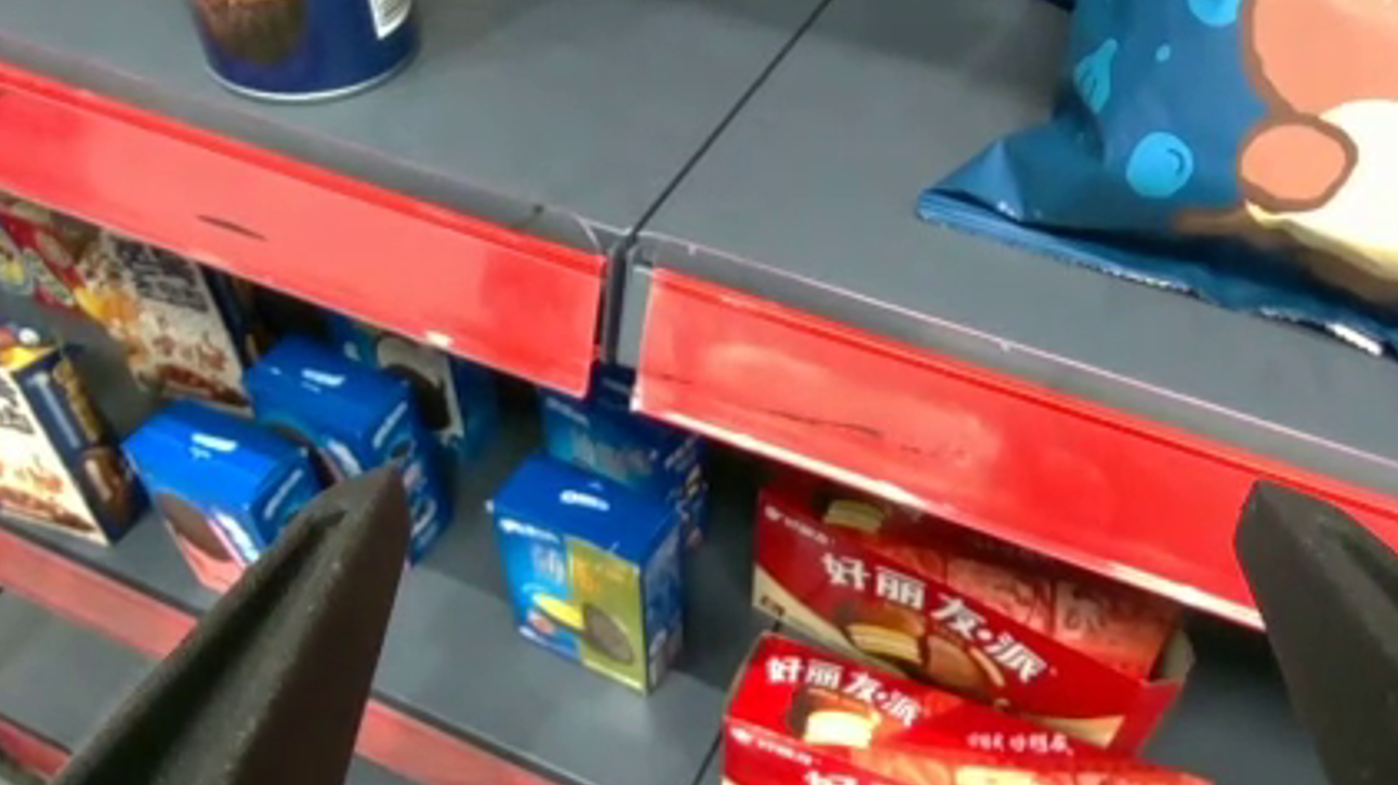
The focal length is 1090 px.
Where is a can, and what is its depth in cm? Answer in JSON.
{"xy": [299, 4], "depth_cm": 30.9}
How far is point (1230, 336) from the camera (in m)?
0.278
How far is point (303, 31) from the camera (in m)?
0.315
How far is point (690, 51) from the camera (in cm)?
36.0
